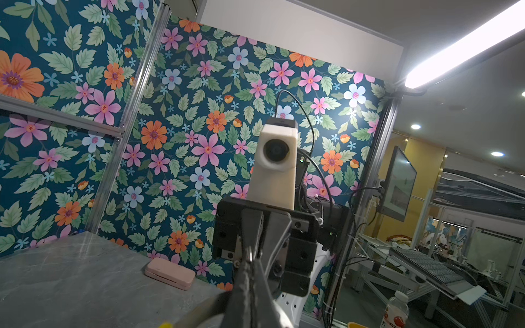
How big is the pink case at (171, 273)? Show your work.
Real size ≈ 16.5 cm
Endpoints: (147, 264), (192, 281)
Size in the image = √((192 - 147)² + (281 - 264)²) = 48 px
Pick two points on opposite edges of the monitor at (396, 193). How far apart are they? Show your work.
Real size ≈ 20.4 cm
Endpoints: (390, 216), (406, 157)
Size in the image = √((406 - 390)² + (216 - 157)²) = 61 px
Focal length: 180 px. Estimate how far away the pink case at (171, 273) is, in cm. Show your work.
Distance = focal length × real size / size in the image = 180 × 16.5 / 48 = 61.9 cm
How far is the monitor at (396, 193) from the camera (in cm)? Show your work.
Distance = focal length × real size / size in the image = 180 × 20.4 / 61 = 60.2 cm
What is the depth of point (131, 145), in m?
0.80
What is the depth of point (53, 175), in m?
0.59
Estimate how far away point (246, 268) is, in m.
0.09
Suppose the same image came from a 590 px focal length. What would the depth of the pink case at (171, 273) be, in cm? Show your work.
Distance = focal length × real size / size in the image = 590 × 16.5 / 48 = 202.8 cm
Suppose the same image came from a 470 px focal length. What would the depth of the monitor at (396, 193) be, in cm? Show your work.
Distance = focal length × real size / size in the image = 470 × 20.4 / 61 = 157.2 cm
